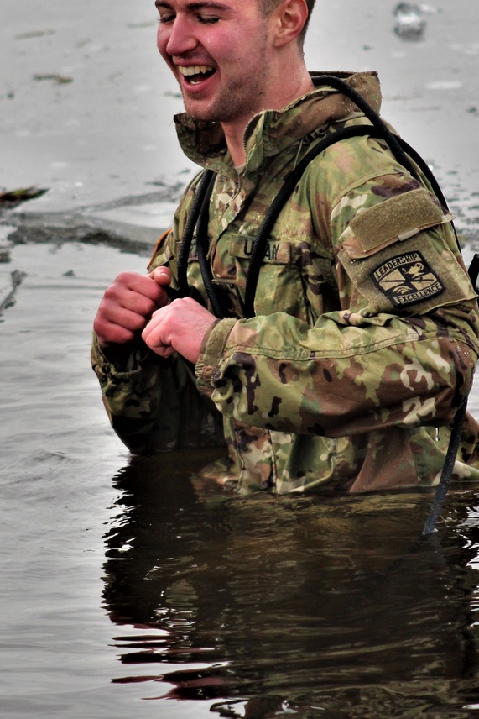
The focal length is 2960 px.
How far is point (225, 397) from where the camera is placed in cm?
683

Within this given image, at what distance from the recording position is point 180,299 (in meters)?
7.21

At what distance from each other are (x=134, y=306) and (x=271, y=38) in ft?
2.82

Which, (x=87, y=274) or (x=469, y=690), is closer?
(x=469, y=690)

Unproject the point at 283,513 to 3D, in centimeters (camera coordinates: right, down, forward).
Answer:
(11, 40, 765)

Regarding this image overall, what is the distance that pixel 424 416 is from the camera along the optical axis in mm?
6797

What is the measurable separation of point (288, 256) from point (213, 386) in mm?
605

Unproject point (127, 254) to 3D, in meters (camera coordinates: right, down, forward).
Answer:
(-0.54, -0.51, 14.36)

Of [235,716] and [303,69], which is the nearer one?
[235,716]

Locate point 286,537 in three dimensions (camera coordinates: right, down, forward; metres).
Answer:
(0.12, 0.45, 7.52)

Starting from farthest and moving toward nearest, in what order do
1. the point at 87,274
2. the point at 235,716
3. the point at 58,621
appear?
the point at 87,274
the point at 58,621
the point at 235,716

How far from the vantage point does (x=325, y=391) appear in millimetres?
6640

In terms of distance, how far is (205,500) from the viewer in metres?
8.26

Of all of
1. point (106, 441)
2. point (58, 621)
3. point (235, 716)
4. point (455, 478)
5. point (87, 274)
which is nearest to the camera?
point (235, 716)

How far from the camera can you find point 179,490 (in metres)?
8.62

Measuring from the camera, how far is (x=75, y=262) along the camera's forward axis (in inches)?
558

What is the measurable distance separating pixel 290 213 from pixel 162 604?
1.02 metres

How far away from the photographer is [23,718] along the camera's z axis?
5897mm

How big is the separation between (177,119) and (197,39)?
57 cm

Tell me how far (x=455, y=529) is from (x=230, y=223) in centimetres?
99

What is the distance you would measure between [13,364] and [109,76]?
800 cm

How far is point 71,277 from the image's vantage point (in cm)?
1372

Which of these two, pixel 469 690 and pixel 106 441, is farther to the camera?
pixel 106 441
